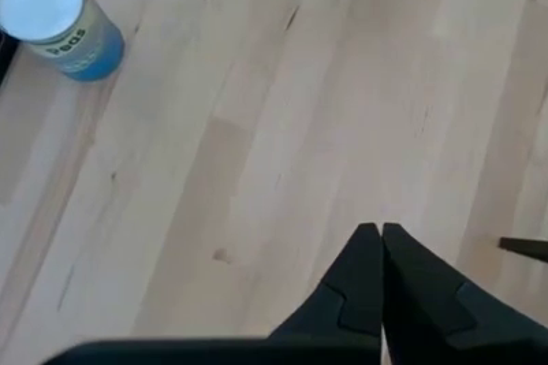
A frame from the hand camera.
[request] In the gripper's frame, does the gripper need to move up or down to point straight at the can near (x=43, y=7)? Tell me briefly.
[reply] It's up.
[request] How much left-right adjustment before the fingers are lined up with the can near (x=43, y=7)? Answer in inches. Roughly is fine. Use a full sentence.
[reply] In the left-right direction, the can near (x=43, y=7) is displaced from the claw by 9 in left.
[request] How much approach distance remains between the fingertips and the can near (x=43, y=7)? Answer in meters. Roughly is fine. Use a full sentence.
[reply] The can near (x=43, y=7) lies ahead of the gripper tips, along the gripper axis, by 0.26 m.
